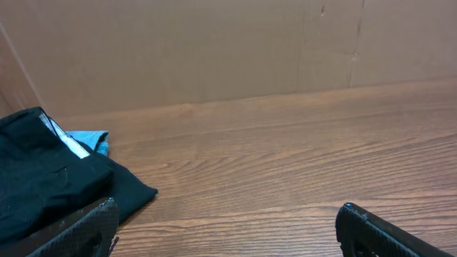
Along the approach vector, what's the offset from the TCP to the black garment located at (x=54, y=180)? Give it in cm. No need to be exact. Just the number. 14
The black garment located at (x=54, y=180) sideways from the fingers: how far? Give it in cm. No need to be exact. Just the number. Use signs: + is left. 21
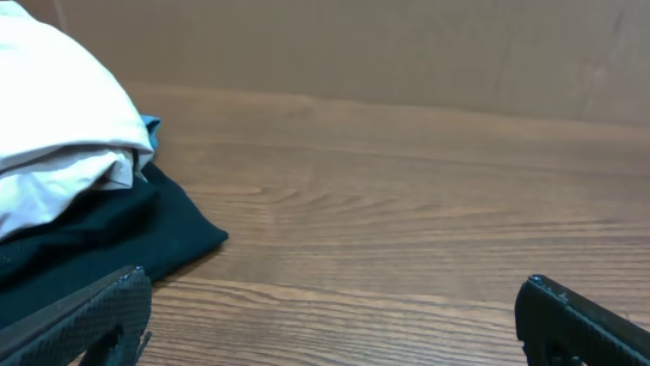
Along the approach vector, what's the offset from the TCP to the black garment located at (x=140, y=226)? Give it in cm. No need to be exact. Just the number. 17
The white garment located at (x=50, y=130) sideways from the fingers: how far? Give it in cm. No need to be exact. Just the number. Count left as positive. 18
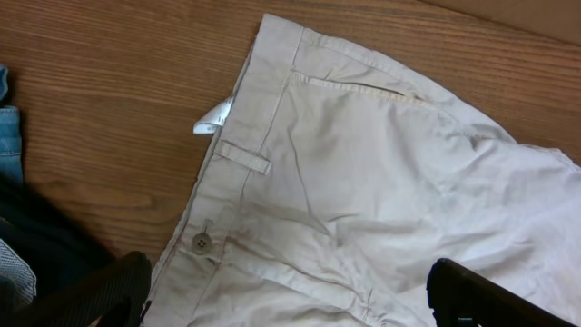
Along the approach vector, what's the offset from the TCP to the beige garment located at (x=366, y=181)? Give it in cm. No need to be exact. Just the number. 20
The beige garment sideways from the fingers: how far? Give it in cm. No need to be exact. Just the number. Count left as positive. -8
